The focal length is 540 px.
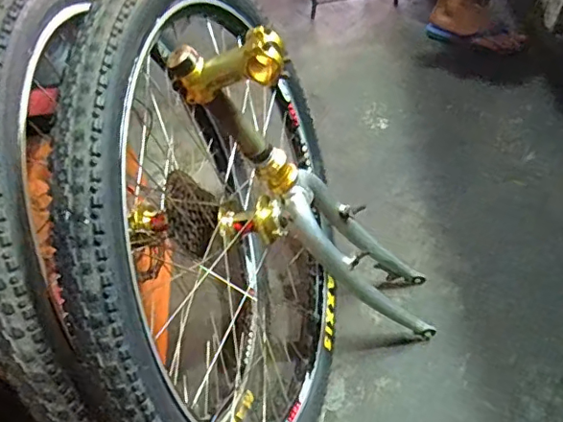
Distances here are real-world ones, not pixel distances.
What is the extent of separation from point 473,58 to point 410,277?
68.7 cm

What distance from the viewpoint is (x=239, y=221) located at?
0.724 metres

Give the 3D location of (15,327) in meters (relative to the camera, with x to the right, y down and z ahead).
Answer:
(-0.209, 0.092, 0.424)

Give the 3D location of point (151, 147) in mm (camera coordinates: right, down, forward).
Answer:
(-201, -98, 833)

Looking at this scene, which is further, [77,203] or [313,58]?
[313,58]

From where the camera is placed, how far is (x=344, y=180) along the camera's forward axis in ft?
3.720

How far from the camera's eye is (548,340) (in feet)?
3.042

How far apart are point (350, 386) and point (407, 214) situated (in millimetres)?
378

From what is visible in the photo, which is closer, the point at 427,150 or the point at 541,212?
the point at 541,212

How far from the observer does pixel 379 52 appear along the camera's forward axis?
4.684ft

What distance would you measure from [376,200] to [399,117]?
273mm

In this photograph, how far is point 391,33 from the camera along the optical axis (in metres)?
1.470

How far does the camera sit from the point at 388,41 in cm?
144.9

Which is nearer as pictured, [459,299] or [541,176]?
[459,299]

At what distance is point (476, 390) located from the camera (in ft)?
2.870

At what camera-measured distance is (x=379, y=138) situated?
1.227 m

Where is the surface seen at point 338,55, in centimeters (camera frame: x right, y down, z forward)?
(15.0, -41.2, 142.9)

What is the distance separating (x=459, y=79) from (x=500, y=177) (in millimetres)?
333

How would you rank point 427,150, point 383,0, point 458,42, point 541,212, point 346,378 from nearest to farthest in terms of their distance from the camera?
point 346,378 < point 541,212 < point 427,150 < point 458,42 < point 383,0

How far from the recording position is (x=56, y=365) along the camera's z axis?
442 mm

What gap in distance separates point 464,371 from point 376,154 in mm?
499

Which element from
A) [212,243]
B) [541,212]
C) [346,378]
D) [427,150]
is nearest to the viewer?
[212,243]

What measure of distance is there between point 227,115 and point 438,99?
0.828 metres
